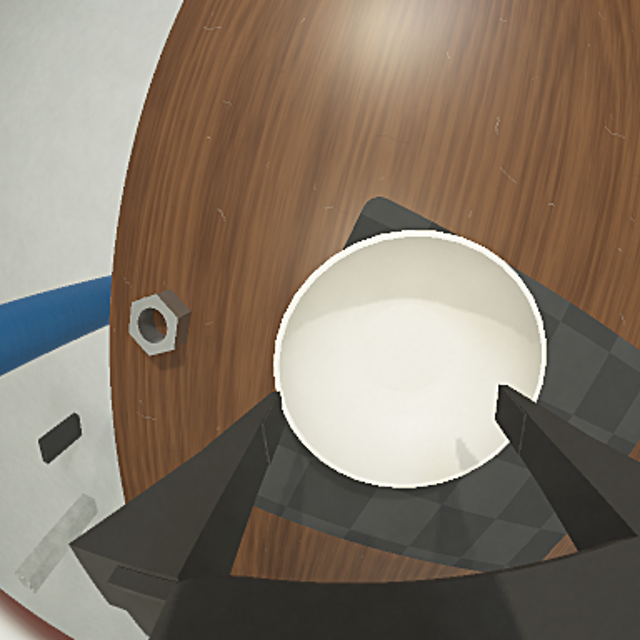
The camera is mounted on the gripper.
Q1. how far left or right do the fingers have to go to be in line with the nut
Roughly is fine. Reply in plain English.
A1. The side-to-side move that centers the gripper on the nut is 6 inches left.

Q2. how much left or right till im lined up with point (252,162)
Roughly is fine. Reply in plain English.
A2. The left/right gap between the gripper fingers and point (252,162) measures 3 inches left.

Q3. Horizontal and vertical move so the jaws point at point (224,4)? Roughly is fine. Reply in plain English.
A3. You point straight at point (224,4) after moving 4 inches left and 10 inches up.

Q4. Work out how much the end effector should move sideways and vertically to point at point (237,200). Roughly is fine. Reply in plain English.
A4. Relative to where the gripper currently aims, point (237,200) lies 4 inches left and 4 inches up.

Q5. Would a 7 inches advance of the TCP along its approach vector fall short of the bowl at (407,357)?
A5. no

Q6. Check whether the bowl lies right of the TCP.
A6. yes

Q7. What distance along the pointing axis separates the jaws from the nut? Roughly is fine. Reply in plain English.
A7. Only counting the approach direction, the nut is forward of the fingertip plane by 3 inches.

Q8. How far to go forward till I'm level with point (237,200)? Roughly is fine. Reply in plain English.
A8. The forward offset of point (237,200) from the gripper's fingertips along the tool axis is 4 inches.

